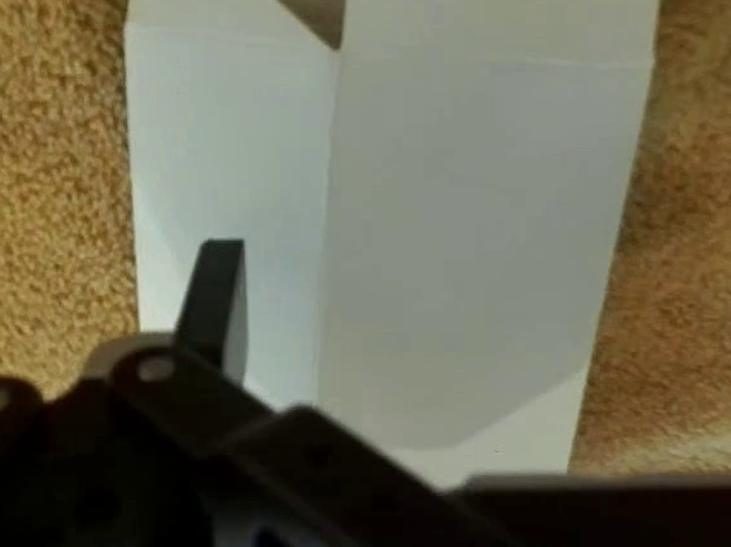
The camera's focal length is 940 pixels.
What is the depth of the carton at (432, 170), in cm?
17.0
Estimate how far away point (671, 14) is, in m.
0.18
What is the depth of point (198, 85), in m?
0.17
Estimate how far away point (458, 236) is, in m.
0.17
